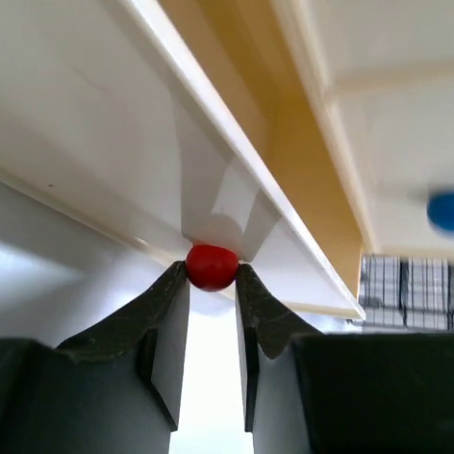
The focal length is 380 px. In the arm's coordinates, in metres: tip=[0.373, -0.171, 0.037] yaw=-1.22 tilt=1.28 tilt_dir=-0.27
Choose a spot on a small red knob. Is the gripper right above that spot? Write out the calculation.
Small red knob: pixel (213, 265)
Spot straight below the gripper: (210, 269)
Offset right in the picture ≈ -0.015 m
Offset up in the picture ≈ 0.002 m
Picture right, in the arm's axes = (cos(yaw), sin(yaw)) = (cos(-1.22), sin(-1.22)) = (0.344, -0.939)
Picture up, in the arm's axes = (-sin(yaw), cos(yaw)) = (0.939, 0.344)
Move = offset right × picture right + offset up × picture up = -0.015 × (0.344, -0.939) + 0.002 × (0.939, 0.344) = (-0.003, 0.015) m
Goal = tip + move = (0.373, -0.171) + (-0.003, 0.015) = (0.370, -0.156) m
Length of the move = √((-0.003)² + 0.015²) = 0.015 m
Lined up (within 0.02 m)? 0.015 < 0.02, so yes
